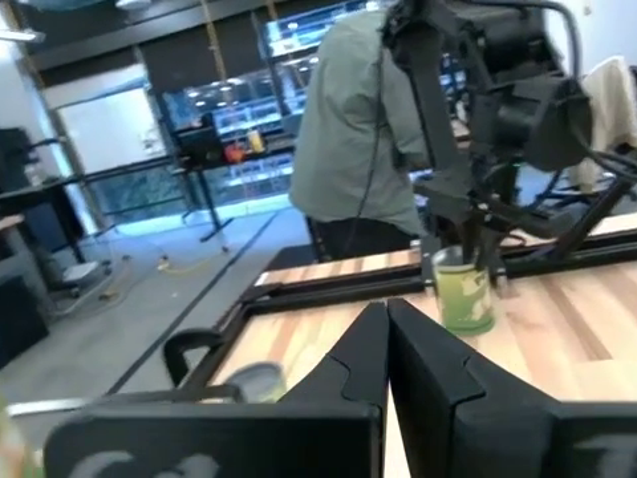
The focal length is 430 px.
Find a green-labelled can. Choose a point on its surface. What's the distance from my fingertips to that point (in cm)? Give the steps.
Where the fingertips would meet: at (384, 318), depth ≈ 11.0 cm
Green-labelled can: at (465, 291), depth ≈ 53.0 cm
Forward = object depth - fingertip depth = 53.0 - 11.0 = 42.0 cm
Right of the fingertips ≈ 13.9 cm
Down from the fingertips ≈ 4.0 cm
Distance = √(forward² + right² + down²) = √(42.0² + 13.9² + 4.0²) = 44.4 cm
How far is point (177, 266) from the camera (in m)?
3.993
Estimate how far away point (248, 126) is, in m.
4.468
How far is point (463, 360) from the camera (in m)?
0.071
